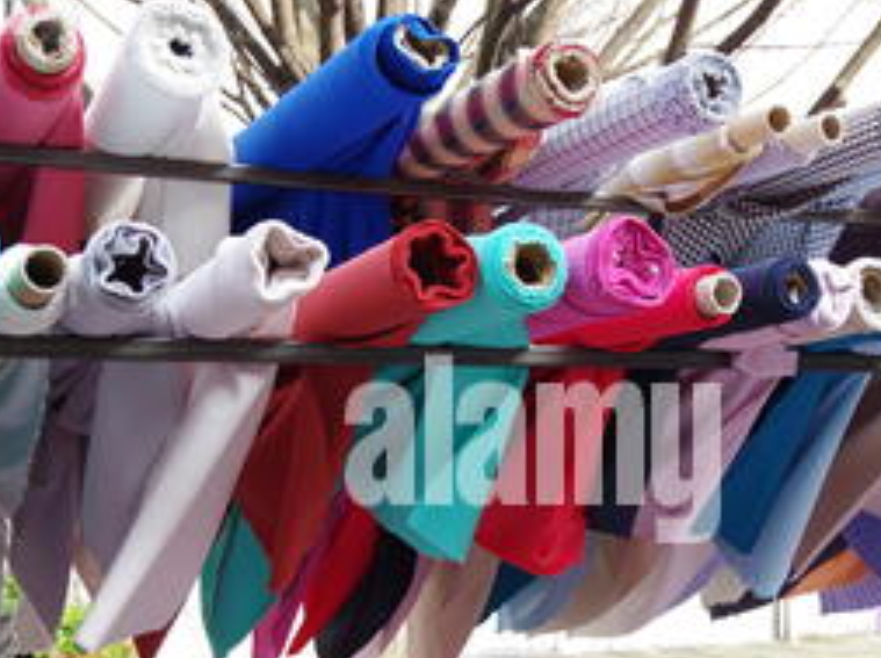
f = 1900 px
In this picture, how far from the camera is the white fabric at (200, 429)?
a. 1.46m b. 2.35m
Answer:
b
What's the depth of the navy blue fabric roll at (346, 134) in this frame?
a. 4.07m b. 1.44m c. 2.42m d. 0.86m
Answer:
c
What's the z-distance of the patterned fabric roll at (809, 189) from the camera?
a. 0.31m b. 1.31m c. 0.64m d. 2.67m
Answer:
d
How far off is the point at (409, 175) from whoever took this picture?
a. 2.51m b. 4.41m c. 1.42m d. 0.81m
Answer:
a
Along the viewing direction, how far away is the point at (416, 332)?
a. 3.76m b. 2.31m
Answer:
b
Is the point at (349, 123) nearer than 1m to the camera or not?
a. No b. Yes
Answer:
a
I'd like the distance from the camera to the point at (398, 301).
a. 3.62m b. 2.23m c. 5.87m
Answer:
b
